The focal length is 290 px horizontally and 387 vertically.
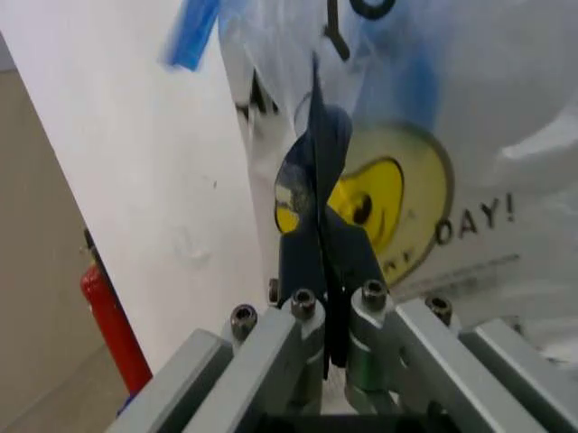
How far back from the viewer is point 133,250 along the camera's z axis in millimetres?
659

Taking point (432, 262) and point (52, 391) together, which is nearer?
point (432, 262)

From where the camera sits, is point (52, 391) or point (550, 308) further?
point (52, 391)

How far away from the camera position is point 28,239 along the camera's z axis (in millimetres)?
1647

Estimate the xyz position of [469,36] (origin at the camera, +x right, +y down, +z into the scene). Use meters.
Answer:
(0.132, -0.099, 0.209)

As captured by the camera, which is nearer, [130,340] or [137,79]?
[137,79]

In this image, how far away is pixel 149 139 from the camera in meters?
0.491

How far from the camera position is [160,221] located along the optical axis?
1.811ft

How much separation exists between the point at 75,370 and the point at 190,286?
1.762m

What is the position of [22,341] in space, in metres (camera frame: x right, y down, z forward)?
(-1.504, 0.524, 1.652)

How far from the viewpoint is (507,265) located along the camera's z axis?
0.242 metres

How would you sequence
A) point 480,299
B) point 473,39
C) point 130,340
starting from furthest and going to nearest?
point 130,340 > point 480,299 > point 473,39

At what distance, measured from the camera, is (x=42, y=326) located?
169.7cm

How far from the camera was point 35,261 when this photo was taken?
166.7cm

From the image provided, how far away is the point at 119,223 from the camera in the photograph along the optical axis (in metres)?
0.656

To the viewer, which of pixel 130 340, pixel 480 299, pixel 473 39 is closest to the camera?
pixel 473 39

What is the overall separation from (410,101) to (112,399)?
1.614 metres

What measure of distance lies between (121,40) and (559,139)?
0.540 meters

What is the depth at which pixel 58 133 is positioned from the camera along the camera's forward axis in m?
0.690

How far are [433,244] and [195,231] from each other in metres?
0.369

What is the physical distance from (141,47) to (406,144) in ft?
1.295

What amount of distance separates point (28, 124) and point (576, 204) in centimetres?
223.6

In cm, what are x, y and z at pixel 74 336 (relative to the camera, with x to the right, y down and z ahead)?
(-131.9, 55.3, 180.8)
